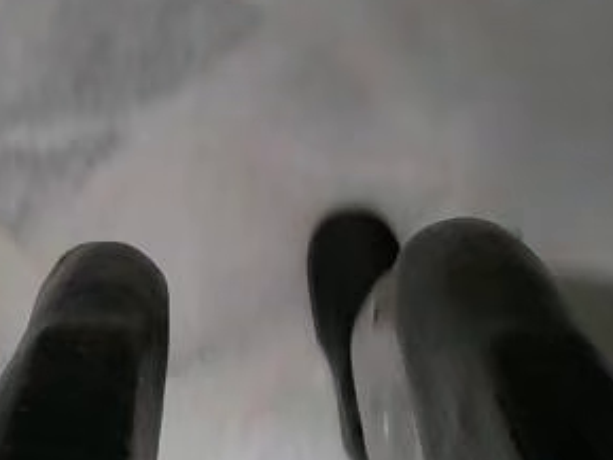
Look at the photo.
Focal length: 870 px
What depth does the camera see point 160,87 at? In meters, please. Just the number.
0.622
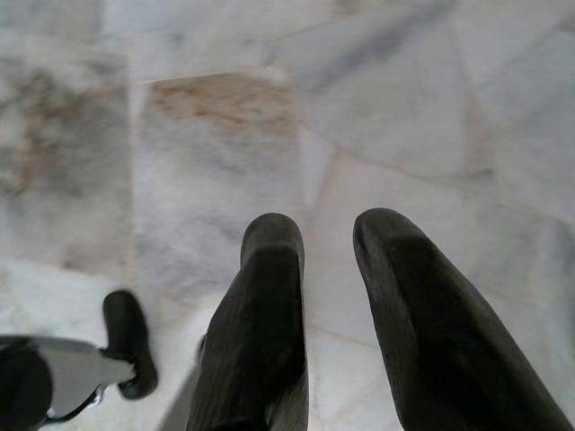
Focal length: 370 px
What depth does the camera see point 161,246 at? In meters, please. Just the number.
0.665
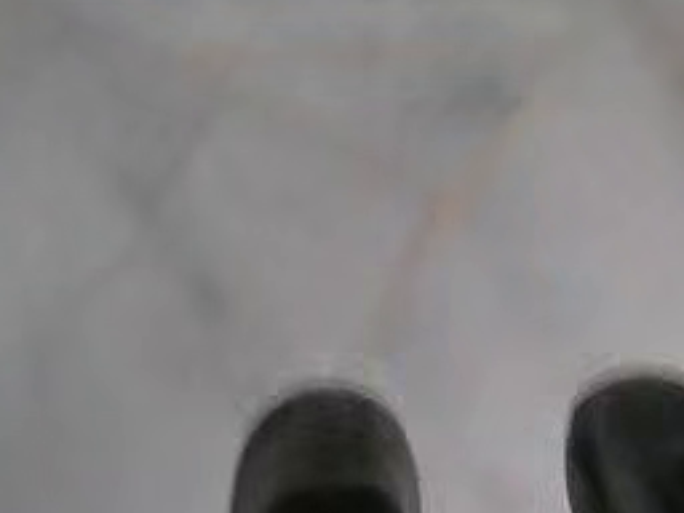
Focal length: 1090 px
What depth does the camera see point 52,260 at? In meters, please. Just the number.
0.689
